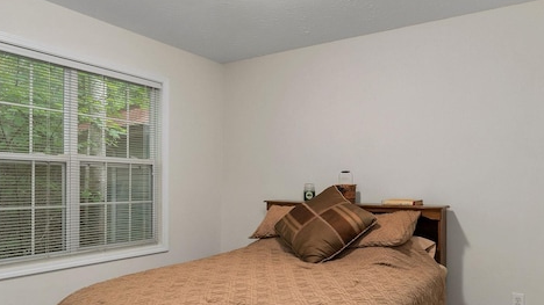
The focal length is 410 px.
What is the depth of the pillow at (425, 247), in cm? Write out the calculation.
Edges: (412, 238), (435, 256)
Physical size ≈ 19.9 cm
Size in pixels = sqrt((435 - 412)^2 + (256 - 238)^2) = 29 px
Distance from the camera = focal length * physical size / size in pixels = 410 * 19.9 / 29 = 281.3 cm
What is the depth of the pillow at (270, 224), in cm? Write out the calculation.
Edges: (250, 238), (293, 207)
Physical size ≈ 42.4 cm
Size in pixels = sqrt((293 - 250)^2 + (238 - 207)^2) = 53 px
Distance from the camera = focal length * physical size / size in pixels = 410 * 42.4 / 53 = 328.0 cm
